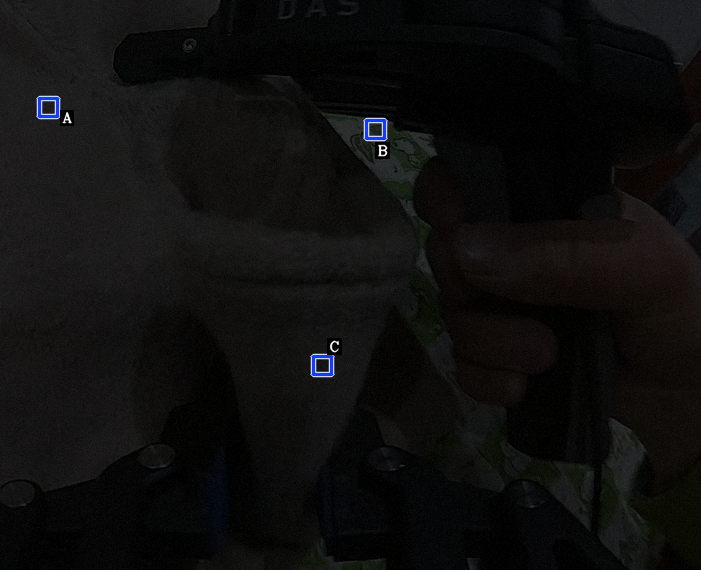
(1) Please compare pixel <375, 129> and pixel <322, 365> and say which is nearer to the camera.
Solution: Pixel <322, 365>
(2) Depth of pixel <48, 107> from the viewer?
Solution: 0.113 metres
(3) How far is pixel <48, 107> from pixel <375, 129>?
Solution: 0.201 metres
